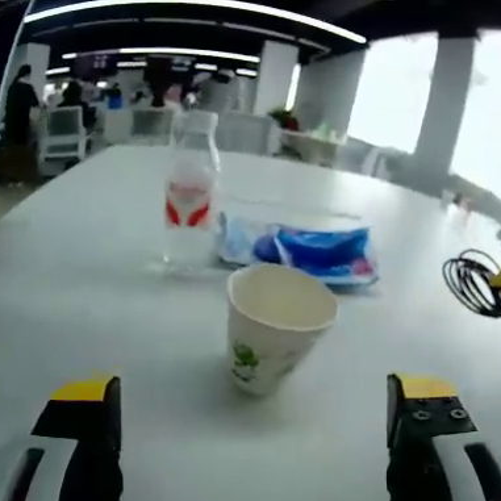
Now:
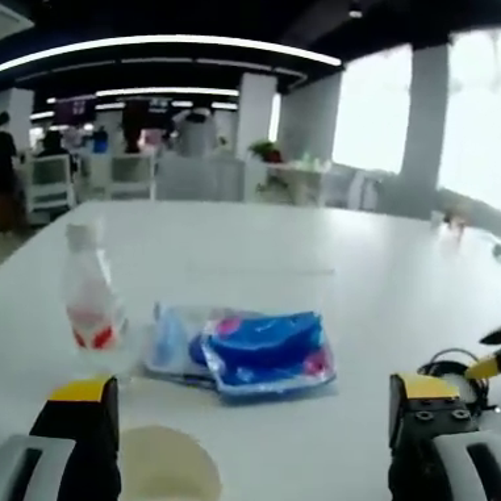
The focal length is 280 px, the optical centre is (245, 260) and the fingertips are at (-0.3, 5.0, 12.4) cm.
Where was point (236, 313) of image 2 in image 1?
[288, 228]
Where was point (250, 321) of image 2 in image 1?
[306, 230]
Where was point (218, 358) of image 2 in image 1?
[286, 251]
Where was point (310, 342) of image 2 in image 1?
[356, 250]
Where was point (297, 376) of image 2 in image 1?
[346, 275]
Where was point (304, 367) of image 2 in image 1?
[351, 268]
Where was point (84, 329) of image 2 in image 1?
[183, 204]
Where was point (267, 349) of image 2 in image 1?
[323, 249]
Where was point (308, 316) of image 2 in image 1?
[352, 232]
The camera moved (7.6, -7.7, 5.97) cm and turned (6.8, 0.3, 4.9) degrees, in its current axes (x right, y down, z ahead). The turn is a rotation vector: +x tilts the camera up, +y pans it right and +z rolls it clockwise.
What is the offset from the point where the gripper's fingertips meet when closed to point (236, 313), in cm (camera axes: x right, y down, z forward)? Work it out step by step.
In image 1: (288, 228)
Lens distortion: small
Corrected for the turn = (288, 228) rotated by (-6.8, -0.3, -4.9) degrees = (285, 258)
Shift in y = 258 - 313 = -55 px
Pixels from centre = 258 - 260 = -2 px
Depth = (focal length × move down - pixels from centre × move ahead) / shift = (280 × (-7.7) - (-2) × 5.97) / (-55) = (-2156 - (-11.94)) / (-55) = -2144.06 / (-55) = 39.0 cm
Right of the camera ≈ -1.4 cm
Down from the camera ≈ 7.5 cm
From the fingertips = (right, down, depth) - fingertips = (-1.4, 7.5, 39.0) - (-0.3, 5.0, 12.4) = (-1.1, 2.5, 26.6) cm
Would closing now pinch that exact spot? no
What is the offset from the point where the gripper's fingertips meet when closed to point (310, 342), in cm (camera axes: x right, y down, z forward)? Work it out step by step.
In image 1: (356, 250)
Lens distortion: too large to triangulate
Depth ≈ 29.4 cm
Right of the camera ≈ 7.2 cm
Down from the camera ≈ 9.0 cm
From the fingertips = (right, down, depth) - fingertips = (7.2, 9.0, 29.4) - (-0.3, 5.0, 12.4) = (7.5, 4.0, 17.0) cm
Would closing now pinch that exact spot? no
